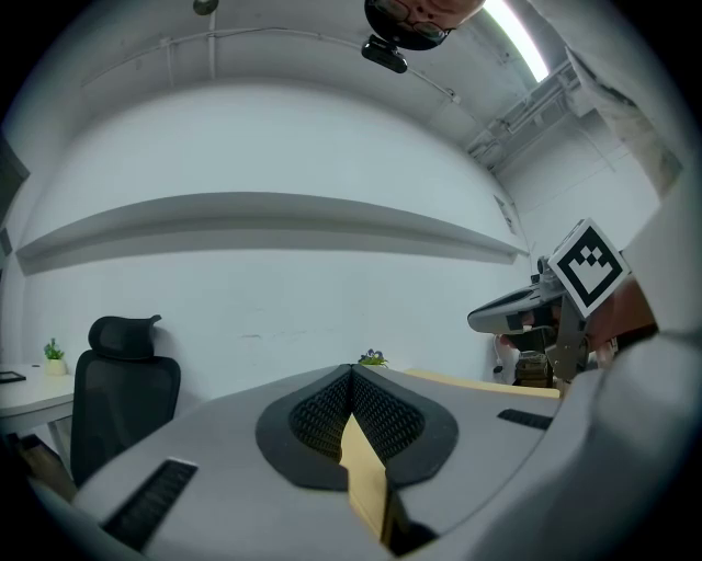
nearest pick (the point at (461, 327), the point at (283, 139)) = The point at (283, 139)
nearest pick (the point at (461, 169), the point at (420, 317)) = The point at (420, 317)
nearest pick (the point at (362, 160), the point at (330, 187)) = The point at (330, 187)
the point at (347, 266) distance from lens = 0.750 metres
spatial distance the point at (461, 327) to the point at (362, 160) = 1.164 metres
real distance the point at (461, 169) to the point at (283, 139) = 1.687 metres
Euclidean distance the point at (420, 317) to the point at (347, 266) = 0.476 metres
